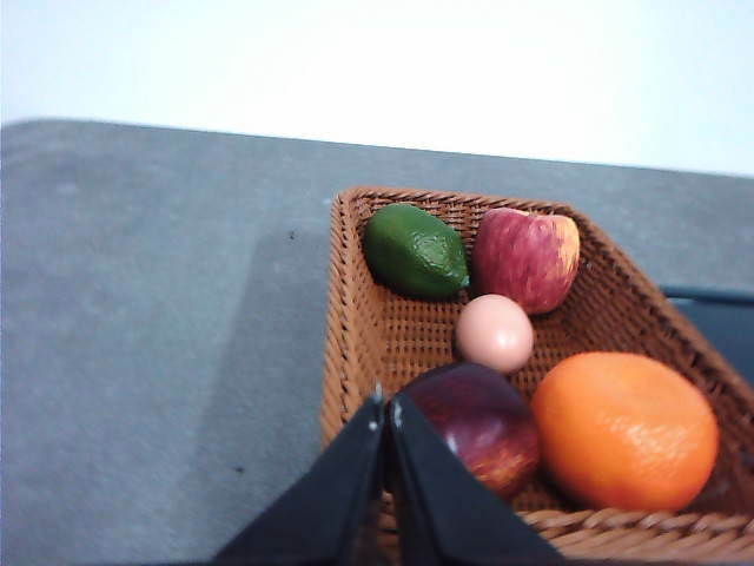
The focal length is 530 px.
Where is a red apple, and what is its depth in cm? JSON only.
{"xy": [524, 258], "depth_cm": 33.9}
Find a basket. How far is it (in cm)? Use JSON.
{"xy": [385, 336], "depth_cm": 33.9}
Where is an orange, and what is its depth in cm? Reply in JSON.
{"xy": [629, 433], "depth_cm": 21.1}
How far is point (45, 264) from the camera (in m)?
0.38
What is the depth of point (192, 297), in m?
0.37
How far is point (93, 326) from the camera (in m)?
0.33
